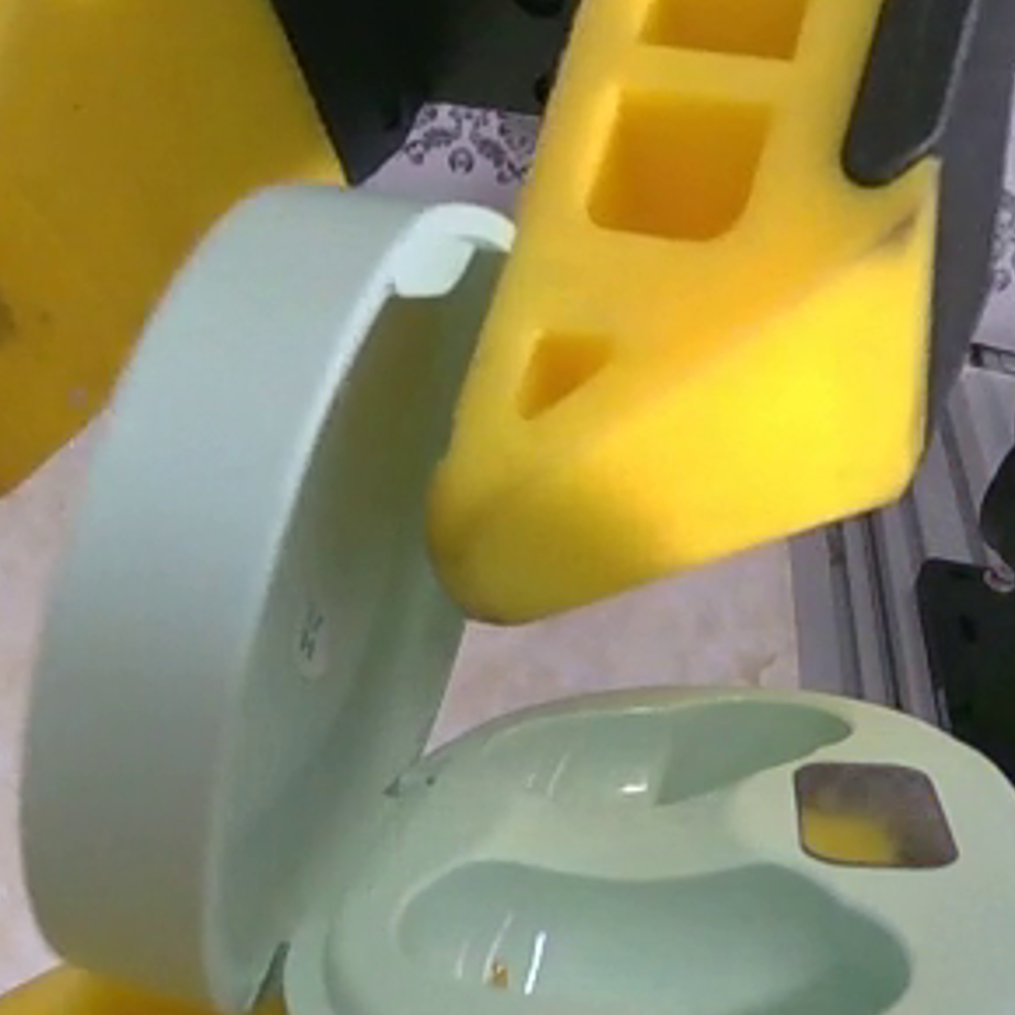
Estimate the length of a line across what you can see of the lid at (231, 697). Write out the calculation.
Physical span ≈ 4.0 cm
Edge pixels: (150, 984), (375, 196)
Span in the image = sqrt((375 - 150)^2 + (984 - 196)^2) = 819 px
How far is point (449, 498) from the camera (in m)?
0.08
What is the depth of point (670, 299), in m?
0.08
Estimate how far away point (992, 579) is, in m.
0.58
